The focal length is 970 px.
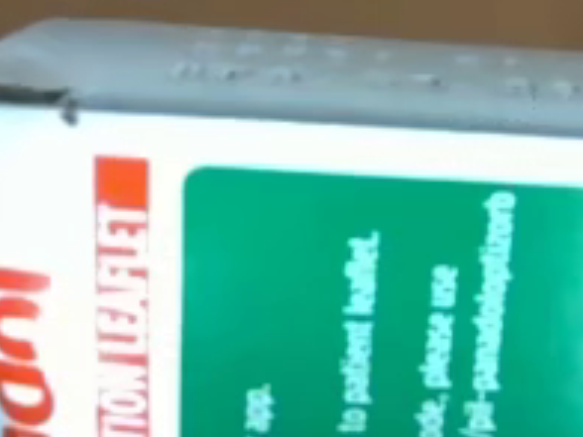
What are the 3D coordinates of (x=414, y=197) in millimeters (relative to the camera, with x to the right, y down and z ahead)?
(6, -1, 48)

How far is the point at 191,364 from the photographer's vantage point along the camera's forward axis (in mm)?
53

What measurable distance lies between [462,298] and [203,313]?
0.045ft

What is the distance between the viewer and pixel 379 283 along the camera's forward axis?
0.050m

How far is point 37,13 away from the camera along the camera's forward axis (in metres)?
0.323

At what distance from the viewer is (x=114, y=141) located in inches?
1.95

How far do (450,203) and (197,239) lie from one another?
13 millimetres

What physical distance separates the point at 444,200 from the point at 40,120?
20 millimetres

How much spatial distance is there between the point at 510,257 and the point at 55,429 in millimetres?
27

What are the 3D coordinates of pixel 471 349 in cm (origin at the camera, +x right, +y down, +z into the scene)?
(1.0, 0.7, 5.0)

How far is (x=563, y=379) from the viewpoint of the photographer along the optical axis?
1.98 inches

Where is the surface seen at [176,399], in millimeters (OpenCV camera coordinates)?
(-6, 10, 53)

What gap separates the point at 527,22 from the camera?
30.9 centimetres

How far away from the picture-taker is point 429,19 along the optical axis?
312 millimetres

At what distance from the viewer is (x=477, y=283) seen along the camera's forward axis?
1.93 inches

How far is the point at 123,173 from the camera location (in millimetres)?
50
